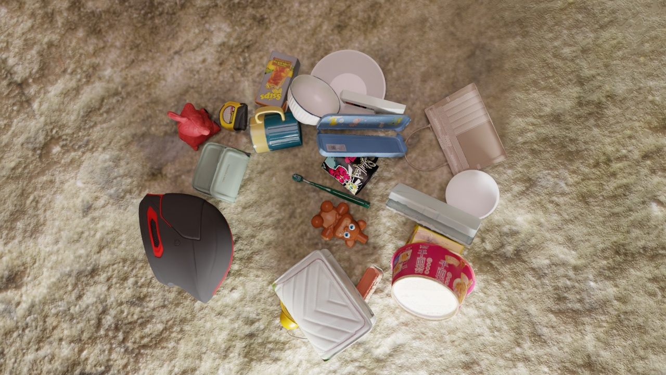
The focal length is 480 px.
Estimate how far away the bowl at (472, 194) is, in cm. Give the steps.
Edges: (449, 181), (497, 203)
Real size ≈ 11.6 cm
Size in pixels = sqrt((497 - 449)^2 + (203 - 181)^2) = 53 px
Depth = focal length * real size / size in pixels = 480 * 11.6 / 53 = 105.1 cm
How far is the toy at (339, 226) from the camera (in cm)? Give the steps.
Edges: (311, 223), (366, 223)
Real size ≈ 12.3 cm
Size in pixels = 366 - 311 = 55 px
Depth = focal length * real size / size in pixels = 480 * 12.3 / 55 = 107.3 cm
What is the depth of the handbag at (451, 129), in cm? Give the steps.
Edges: (405, 159), (491, 119)
Real size ≈ 20.9 cm
Size in pixels = sqrt((491 - 405)^2 + (159 - 119)^2) = 95 px
Depth = focal length * real size / size in pixels = 480 * 20.9 / 95 = 105.6 cm
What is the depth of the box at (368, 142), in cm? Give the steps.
Edges: (316, 136), (403, 138)
Real size ≈ 18.3 cm
Size in pixels = sqrt((403 - 316)^2 + (138 - 136)^2) = 87 px
Depth = focal length * real size / size in pixels = 480 * 18.3 / 87 = 101.0 cm
